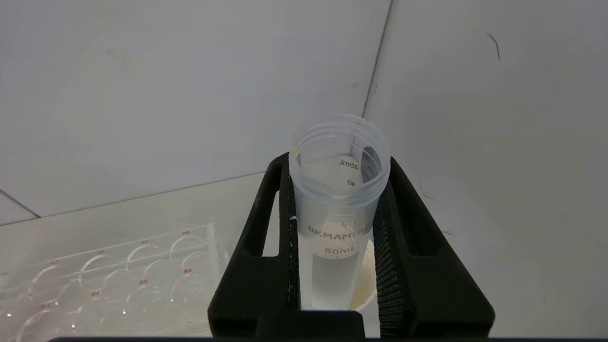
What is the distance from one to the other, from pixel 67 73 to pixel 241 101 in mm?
140

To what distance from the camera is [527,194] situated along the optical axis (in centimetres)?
18.2

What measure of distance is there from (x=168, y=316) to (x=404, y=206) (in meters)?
0.265

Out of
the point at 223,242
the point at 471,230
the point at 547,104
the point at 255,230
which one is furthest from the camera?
the point at 223,242

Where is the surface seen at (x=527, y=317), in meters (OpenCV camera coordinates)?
(0.145, 0.093, 0.200)

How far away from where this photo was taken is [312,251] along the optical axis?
6.16 inches

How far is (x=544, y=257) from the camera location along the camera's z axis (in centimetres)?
18.0

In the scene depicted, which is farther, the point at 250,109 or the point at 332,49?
the point at 250,109

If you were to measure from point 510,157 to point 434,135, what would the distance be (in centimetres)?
7.5

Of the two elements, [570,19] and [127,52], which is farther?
[127,52]

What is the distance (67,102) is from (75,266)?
0.566 feet

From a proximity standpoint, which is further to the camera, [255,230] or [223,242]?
[223,242]

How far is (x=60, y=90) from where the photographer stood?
24.7cm

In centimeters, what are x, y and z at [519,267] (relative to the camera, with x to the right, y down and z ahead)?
(13.8, 6.0, 19.9)

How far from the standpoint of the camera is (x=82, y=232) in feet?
1.147

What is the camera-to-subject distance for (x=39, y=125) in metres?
0.266

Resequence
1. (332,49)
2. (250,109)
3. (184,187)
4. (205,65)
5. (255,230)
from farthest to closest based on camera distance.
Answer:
(184,187)
(250,109)
(332,49)
(205,65)
(255,230)

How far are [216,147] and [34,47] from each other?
6.77 inches

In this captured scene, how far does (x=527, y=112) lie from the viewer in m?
0.171

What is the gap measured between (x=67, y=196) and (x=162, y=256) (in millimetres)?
143

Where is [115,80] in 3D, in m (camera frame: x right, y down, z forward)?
(-0.157, -0.078, 0.254)

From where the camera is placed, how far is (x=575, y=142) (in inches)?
5.87

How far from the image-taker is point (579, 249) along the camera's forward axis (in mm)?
159
